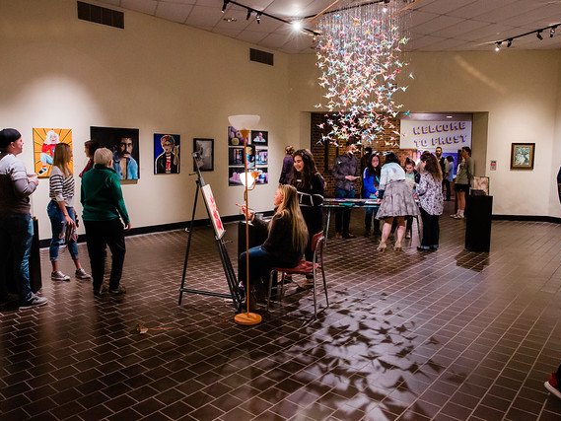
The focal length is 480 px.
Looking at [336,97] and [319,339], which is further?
[336,97]

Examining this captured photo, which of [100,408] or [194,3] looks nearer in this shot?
[100,408]

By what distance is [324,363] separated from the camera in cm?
366

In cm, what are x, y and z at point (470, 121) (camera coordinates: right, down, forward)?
(612, -285, 1528)

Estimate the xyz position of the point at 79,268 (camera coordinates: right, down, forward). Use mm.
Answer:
(-2519, 729, 5982)

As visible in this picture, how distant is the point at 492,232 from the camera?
10195mm

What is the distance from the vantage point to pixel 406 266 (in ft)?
22.5

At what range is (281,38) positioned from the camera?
10.9 metres

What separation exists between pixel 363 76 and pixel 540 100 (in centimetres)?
520

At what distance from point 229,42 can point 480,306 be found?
8077 mm

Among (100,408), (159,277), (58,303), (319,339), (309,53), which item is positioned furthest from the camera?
(309,53)

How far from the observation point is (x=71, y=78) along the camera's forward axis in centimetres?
790

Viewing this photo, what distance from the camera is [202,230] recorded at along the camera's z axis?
10079 millimetres

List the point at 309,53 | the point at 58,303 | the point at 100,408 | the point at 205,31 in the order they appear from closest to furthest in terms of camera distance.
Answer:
the point at 100,408 → the point at 58,303 → the point at 205,31 → the point at 309,53

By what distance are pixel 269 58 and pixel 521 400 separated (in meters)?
10.2

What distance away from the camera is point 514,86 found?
38.9ft

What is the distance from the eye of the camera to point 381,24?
27.3 ft

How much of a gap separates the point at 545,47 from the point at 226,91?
7.76 meters

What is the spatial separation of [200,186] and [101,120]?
183 inches

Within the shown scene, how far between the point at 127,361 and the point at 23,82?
5500mm

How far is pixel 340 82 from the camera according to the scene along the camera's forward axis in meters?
10.9

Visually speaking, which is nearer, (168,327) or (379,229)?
(168,327)

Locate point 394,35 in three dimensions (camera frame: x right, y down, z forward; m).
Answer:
(2.09, -3.21, 8.70)
